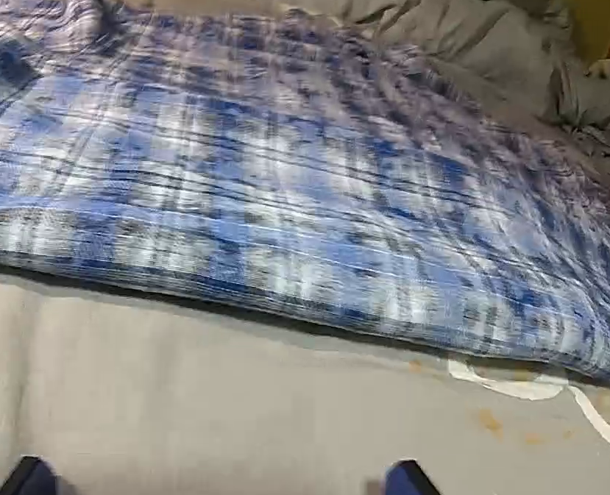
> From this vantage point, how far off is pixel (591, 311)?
~20.2 cm
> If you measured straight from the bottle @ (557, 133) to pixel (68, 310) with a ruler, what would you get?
I don't see a bottle.
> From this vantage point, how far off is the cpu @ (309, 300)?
This photo doesn't show any cpu.
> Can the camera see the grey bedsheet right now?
yes
